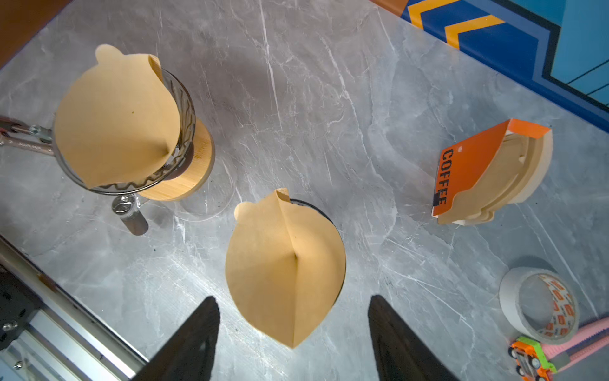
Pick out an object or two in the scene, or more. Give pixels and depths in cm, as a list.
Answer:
- tape roll (540, 306): 32.4 cm
- toy car (530, 359): 28.6 cm

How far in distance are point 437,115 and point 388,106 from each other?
0.090 metres

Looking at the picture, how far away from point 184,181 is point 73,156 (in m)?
0.087

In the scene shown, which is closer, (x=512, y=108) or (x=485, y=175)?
(x=485, y=175)

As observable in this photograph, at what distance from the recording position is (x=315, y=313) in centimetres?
15.5

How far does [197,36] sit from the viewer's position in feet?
1.361

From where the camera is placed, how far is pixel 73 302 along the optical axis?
1.054 ft

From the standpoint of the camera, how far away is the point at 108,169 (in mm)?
169

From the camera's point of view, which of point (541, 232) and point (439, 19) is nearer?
point (541, 232)

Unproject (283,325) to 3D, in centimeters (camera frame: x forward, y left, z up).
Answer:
(15.5, 1.0, -9.6)

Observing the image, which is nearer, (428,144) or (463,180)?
(463,180)

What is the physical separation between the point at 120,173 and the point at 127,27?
420mm

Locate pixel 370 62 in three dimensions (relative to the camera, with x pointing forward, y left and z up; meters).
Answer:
(0.410, -0.141, 0.218)

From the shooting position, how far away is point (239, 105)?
0.386 metres

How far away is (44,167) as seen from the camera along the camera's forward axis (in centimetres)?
35.9

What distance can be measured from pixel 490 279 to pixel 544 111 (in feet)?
1.031

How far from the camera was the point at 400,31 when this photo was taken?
1.396 ft

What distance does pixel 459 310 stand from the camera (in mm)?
322
